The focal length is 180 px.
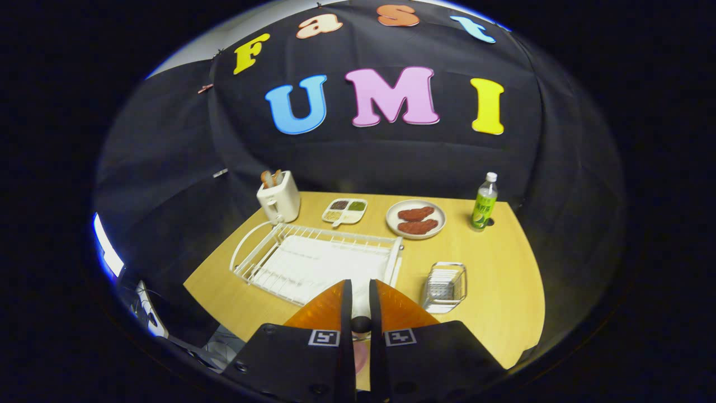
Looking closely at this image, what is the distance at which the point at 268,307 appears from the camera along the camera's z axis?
13.63 inches

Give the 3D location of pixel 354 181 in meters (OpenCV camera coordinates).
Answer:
(-0.037, -0.136, 0.797)

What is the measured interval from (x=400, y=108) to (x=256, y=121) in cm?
66.5

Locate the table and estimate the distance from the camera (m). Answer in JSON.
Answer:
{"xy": [492, 268], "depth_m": 0.361}

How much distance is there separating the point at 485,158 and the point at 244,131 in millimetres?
1143

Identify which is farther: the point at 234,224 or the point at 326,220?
the point at 234,224

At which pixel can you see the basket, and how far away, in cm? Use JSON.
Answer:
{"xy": [458, 282], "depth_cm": 31.2}

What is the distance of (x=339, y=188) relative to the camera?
0.836 m

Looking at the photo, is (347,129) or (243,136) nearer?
(347,129)

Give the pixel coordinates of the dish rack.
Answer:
[313, 232]

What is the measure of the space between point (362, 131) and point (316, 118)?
20.0cm

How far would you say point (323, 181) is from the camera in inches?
32.69

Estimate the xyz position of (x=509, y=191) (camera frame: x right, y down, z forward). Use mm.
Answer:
(690, -92, 656)

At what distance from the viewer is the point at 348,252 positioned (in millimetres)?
480

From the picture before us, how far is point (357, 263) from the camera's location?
446mm

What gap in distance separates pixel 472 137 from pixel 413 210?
1.349ft

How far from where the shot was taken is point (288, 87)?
1.847 feet

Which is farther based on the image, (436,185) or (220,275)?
(436,185)

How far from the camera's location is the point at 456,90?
469 mm

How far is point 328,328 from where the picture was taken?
74 mm
